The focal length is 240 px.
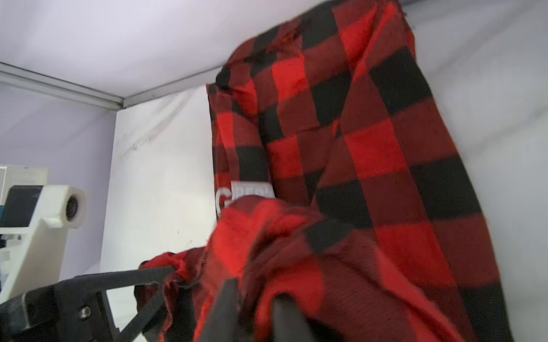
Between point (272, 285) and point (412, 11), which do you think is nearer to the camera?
point (272, 285)

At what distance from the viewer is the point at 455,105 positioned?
19.7 centimetres

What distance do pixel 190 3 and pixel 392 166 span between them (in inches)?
9.79

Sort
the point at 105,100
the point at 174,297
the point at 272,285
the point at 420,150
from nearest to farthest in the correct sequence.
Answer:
the point at 272,285, the point at 174,297, the point at 420,150, the point at 105,100

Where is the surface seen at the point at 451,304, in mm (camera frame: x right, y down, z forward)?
(114, 80, 176)

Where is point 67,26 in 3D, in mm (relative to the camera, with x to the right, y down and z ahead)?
(-277, -181, 290)

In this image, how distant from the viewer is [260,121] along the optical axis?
0.293 metres

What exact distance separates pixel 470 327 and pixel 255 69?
27.8 centimetres

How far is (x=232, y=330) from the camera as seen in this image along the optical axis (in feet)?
0.214

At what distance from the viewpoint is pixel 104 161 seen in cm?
58.6

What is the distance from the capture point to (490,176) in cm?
18.6

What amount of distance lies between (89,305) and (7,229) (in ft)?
0.272

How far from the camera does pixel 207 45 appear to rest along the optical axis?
32.0 centimetres

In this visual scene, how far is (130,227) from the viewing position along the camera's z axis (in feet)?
1.542

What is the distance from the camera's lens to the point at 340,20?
229 millimetres

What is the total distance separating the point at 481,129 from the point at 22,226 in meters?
0.341

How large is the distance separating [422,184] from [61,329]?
26.2cm

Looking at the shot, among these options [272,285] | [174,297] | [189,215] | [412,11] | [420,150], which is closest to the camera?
[272,285]

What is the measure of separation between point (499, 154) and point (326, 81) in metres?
0.144

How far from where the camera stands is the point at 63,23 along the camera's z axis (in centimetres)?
28.3

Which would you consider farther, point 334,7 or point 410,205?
point 334,7

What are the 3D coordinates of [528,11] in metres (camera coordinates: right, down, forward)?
(0.174, -0.103, 0.177)

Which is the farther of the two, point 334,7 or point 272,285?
point 334,7
